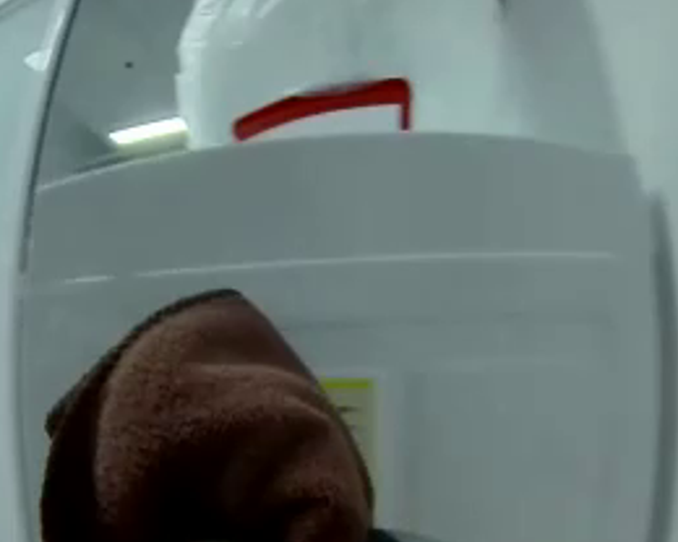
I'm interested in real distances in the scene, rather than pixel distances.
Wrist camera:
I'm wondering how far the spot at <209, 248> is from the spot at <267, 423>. About 7.3 cm
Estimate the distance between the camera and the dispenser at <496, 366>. About 13.0 cm
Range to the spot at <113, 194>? About 14.6 cm
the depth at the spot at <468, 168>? About 14.7 cm
